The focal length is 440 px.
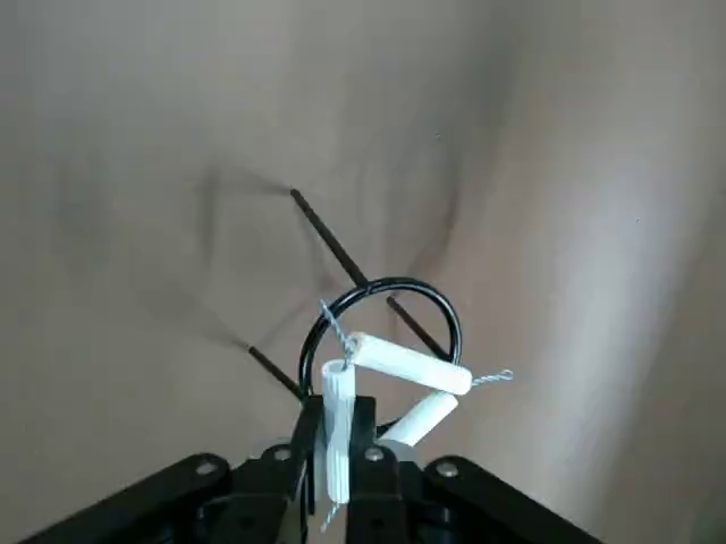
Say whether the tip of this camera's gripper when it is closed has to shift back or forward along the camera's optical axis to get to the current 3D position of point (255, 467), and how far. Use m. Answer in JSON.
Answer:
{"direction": "back", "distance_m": 0.051}

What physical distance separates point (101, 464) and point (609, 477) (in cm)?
56.4

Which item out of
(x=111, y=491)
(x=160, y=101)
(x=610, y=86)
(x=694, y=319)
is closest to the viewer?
(x=160, y=101)

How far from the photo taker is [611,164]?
391 mm

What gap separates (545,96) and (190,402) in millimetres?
351

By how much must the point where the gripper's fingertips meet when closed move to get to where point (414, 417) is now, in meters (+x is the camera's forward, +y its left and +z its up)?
(0.008, -0.027, -0.001)

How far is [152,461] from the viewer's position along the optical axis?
0.308m

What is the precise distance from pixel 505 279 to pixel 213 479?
32.5 centimetres

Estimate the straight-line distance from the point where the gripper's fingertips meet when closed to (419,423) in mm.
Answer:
29

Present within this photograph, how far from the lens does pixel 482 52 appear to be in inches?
12.25

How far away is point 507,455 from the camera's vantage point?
0.459 m

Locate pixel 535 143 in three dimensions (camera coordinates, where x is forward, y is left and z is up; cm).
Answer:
(35.2, -13.7, 10.9)

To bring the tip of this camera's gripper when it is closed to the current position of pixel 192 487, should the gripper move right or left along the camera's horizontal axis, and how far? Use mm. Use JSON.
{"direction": "left", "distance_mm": 30}

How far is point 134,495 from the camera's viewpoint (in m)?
0.093

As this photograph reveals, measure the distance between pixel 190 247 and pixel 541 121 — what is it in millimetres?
281

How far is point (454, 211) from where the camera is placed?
34.1cm

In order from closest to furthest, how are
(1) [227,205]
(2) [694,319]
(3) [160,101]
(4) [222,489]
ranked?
(4) [222,489]
(3) [160,101]
(1) [227,205]
(2) [694,319]

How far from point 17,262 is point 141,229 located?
0.215ft

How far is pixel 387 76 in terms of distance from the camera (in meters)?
0.290

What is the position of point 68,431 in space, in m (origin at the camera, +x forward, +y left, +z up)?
(0.280, 0.190, -0.098)

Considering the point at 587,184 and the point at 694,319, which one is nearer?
the point at 587,184

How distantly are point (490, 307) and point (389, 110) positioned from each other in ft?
0.623

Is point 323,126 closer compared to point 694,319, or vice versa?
point 323,126

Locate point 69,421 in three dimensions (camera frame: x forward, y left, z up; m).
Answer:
(0.278, 0.188, -0.091)

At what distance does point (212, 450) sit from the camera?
324mm

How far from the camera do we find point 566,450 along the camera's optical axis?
497 millimetres

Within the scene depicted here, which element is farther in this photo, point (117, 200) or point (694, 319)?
point (694, 319)
